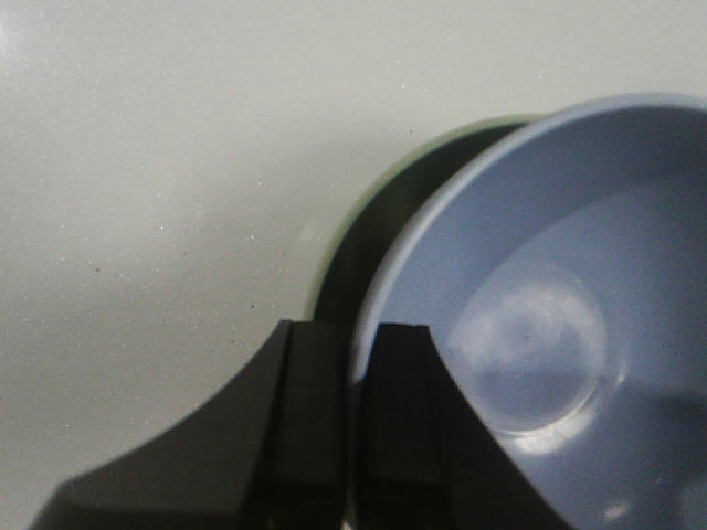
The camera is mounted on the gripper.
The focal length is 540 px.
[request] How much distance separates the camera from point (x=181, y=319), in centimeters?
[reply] 18.9 centimeters
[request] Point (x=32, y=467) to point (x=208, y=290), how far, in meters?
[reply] 0.081 meters
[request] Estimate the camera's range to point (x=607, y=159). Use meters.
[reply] 0.138 meters
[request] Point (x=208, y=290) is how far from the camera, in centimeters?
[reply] 19.0 centimeters
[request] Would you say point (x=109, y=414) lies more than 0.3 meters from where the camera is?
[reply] No
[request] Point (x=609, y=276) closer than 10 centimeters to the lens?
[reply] No
